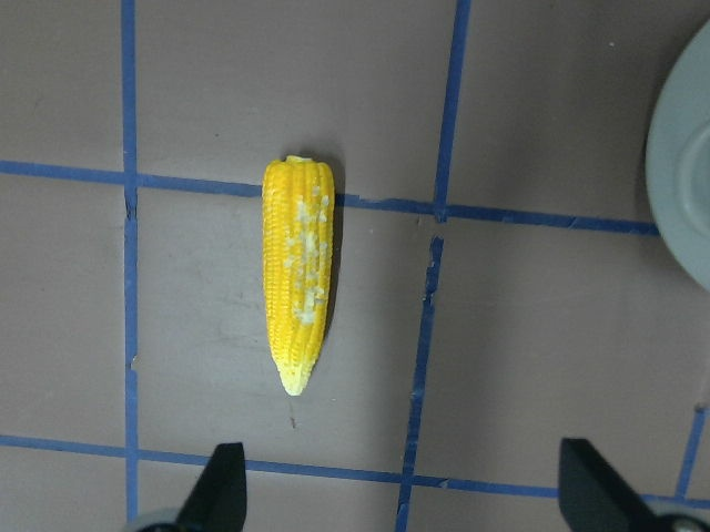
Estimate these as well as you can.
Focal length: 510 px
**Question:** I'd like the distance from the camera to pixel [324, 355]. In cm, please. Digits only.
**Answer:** 42.5

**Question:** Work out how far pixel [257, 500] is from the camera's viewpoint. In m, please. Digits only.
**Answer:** 0.457

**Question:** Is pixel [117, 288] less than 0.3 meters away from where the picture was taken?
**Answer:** No.

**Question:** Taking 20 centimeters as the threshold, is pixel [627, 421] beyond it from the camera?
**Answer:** Yes.

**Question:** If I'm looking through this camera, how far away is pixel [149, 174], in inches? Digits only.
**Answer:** 15.5

